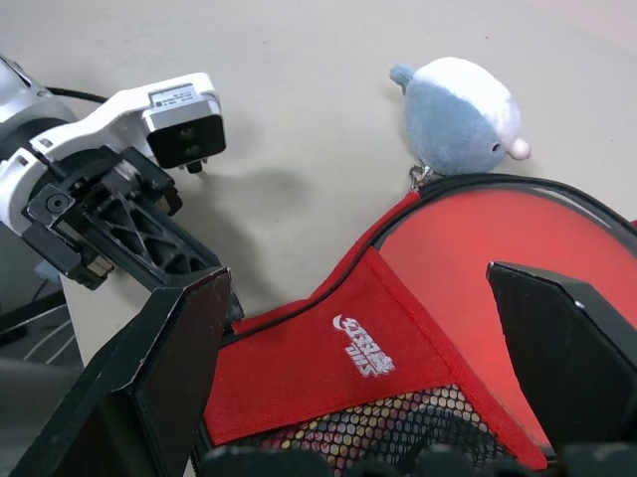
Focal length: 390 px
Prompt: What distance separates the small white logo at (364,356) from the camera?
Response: 183 millimeters.

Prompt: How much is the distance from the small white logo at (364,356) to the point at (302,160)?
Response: 141 millimeters.

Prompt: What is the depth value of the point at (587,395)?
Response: 68 millimeters.

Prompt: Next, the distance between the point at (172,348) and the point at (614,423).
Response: 74 millimeters.

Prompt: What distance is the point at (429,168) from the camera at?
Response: 252 millimeters.

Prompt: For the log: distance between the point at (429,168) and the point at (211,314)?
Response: 201 millimeters.

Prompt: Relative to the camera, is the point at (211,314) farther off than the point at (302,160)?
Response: No.

